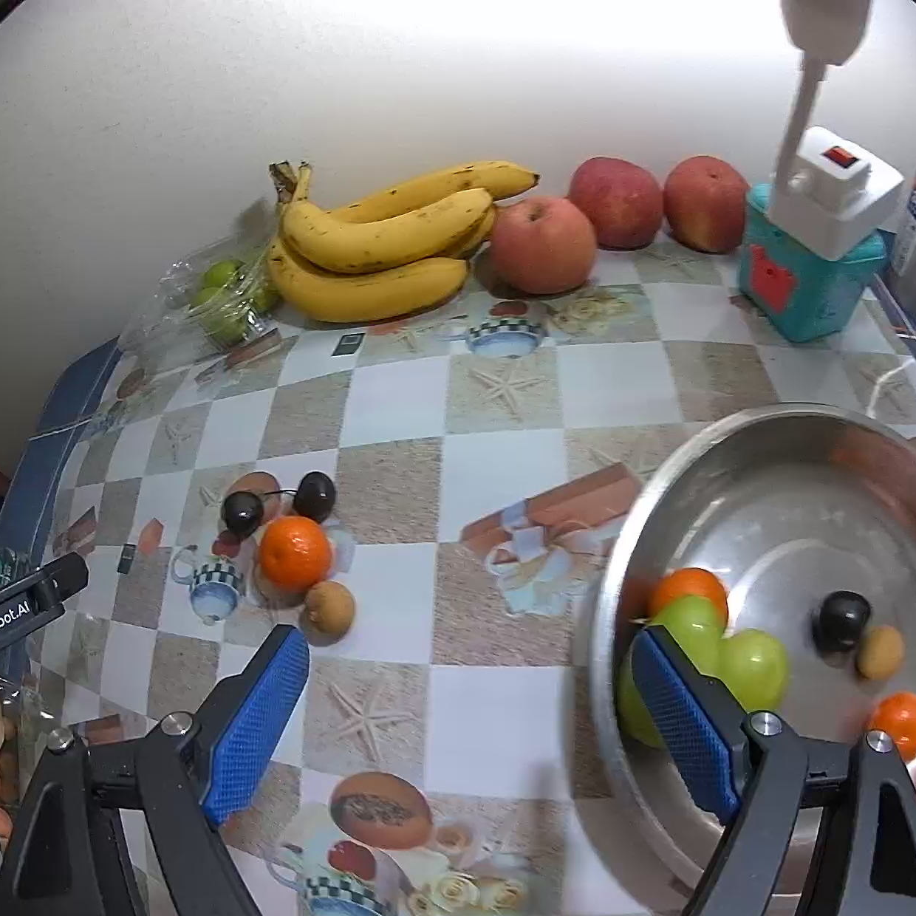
Question: which way does the small tan fruit at (327, 605) move in the image to get to the teal box at (807, 295), up or down?
Answer: up

Question: In the picture, would the teal box at (807, 295) be moved right or left to get to the small tan fruit at (327, 605)?
Answer: left

Question: Is the steel bowl at (795, 501) found to the left or right of the small tan fruit at (327, 605) in this wrist-cam image?
Answer: right

